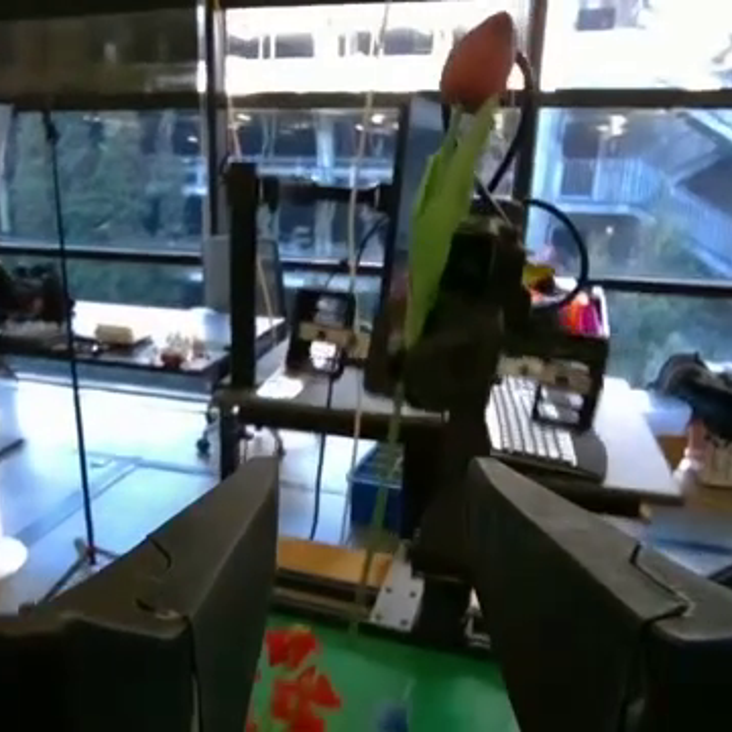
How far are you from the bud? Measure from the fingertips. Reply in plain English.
Something like 24 centimetres.
